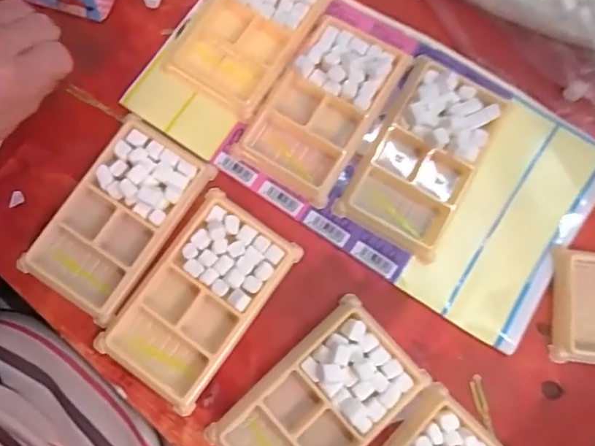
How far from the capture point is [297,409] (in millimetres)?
349

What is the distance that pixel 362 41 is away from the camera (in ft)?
1.281

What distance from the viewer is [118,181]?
0.352 metres

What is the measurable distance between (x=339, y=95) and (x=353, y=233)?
0.105 m

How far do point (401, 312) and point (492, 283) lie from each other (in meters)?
0.069

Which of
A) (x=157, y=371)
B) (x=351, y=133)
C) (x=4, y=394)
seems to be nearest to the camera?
(x=4, y=394)

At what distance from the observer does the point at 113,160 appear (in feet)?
1.171

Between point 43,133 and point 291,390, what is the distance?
266mm

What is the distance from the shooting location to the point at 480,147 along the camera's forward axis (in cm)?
38.2

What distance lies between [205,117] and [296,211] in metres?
0.100

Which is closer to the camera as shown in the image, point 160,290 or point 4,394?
point 4,394

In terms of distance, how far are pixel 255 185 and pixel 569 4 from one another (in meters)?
0.248

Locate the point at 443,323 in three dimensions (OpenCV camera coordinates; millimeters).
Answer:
(102, 71, 368)

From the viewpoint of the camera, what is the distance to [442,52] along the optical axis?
40.6 centimetres

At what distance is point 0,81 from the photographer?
276 mm

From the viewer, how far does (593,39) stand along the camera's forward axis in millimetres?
363

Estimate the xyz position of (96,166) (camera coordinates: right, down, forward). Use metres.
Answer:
(-0.147, -0.042, 0.354)

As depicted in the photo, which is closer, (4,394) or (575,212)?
(4,394)

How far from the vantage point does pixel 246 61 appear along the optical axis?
0.393 m

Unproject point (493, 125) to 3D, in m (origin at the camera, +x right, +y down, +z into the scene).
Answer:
(0.143, -0.072, 0.387)

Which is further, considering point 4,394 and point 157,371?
point 157,371

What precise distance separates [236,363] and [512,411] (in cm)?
19.2

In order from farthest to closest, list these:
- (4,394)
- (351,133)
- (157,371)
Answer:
1. (351,133)
2. (157,371)
3. (4,394)
